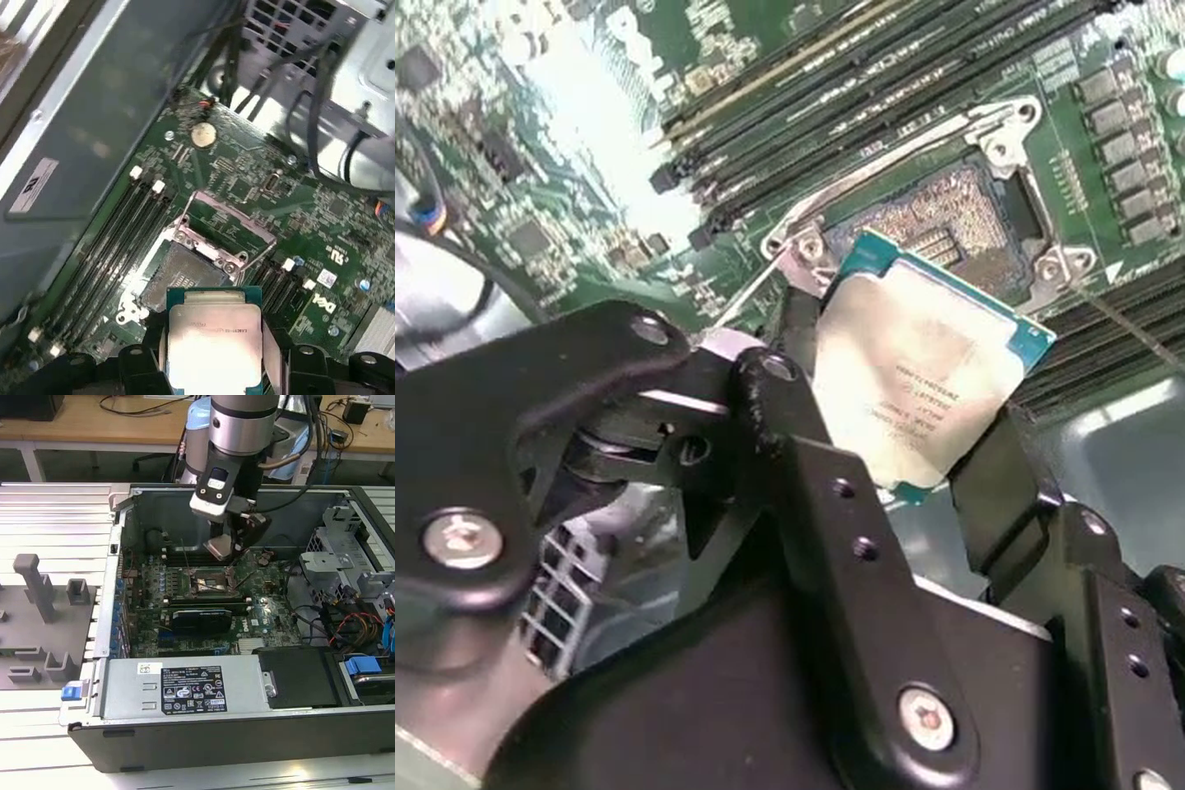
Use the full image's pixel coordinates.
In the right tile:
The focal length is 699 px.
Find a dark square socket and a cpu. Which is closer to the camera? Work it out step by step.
Dark square socket: at (941, 219), depth ~ 23.8 cm
Cpu: at (934, 373), depth ~ 14.3 cm
Comparison: 14.3 < 23.8
Answer: cpu
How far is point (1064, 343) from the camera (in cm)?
26.6
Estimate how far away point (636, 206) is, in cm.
24.0
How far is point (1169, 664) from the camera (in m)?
0.105
